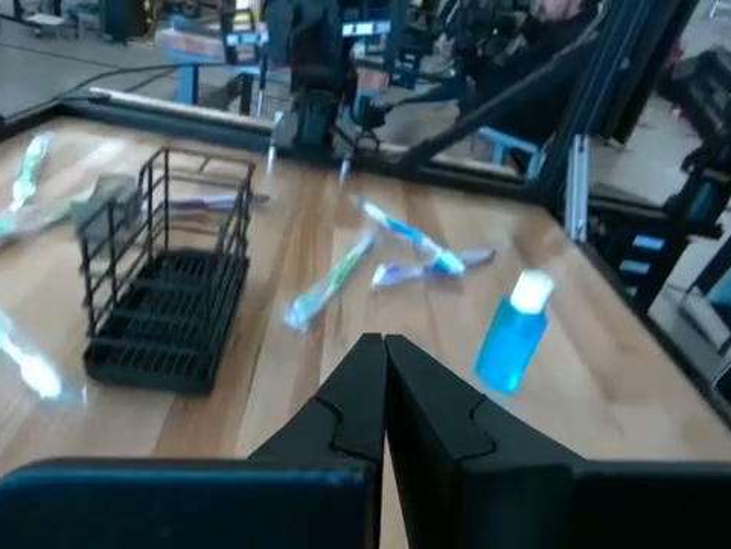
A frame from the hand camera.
### Measured from the camera, is pixel (683, 197) farther than pixel (274, 223)? Answer yes or no.
yes

### So how far away from us is pixel (605, 357) in this picture in metres?
roughly 0.44 meters

### Tell me the distance from the camera to pixel (51, 234). Use metres.
roughly 0.42 meters

### From the camera, how far is pixel (475, 191) in metres?
roughly 0.75 meters

